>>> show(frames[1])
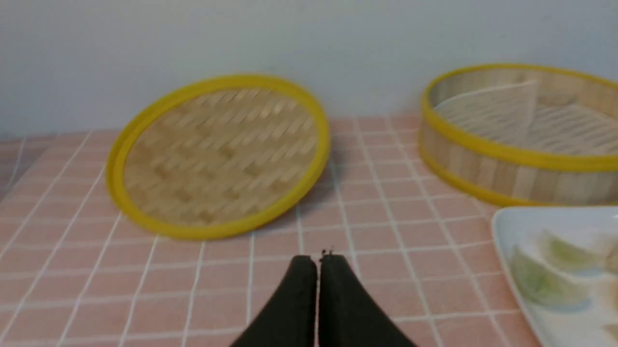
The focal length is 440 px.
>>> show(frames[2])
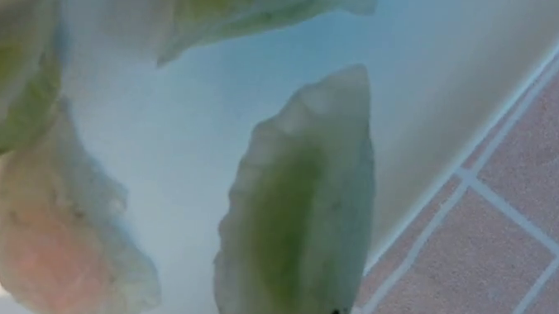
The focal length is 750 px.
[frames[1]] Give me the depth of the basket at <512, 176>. 43.6 cm.
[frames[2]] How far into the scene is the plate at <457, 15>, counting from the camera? Roughly 18.3 cm.
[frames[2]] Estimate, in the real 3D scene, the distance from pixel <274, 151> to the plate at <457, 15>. 7.4 cm
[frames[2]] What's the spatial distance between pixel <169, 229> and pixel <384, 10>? They're about 7.2 cm apart.
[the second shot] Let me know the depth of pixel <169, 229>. Its depth is about 17.5 cm.
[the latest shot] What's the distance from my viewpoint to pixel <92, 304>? 15.5 cm from the camera.
